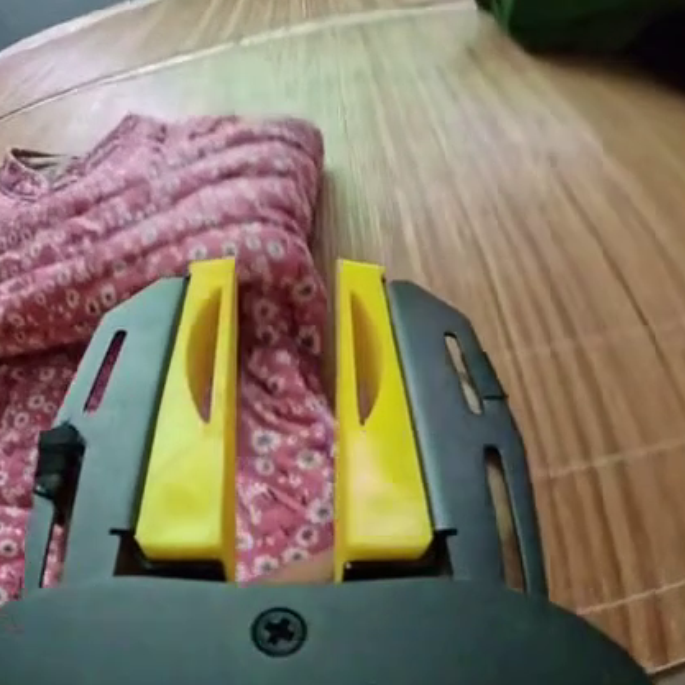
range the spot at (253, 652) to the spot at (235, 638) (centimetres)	0.3
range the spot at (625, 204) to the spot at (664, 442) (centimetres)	19.2
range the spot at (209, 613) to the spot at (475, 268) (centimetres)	28.6
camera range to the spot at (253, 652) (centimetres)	4.6
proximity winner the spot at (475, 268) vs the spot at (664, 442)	spot at (664, 442)
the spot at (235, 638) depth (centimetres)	4.7
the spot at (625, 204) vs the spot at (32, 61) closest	spot at (625, 204)
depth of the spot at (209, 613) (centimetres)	4.9
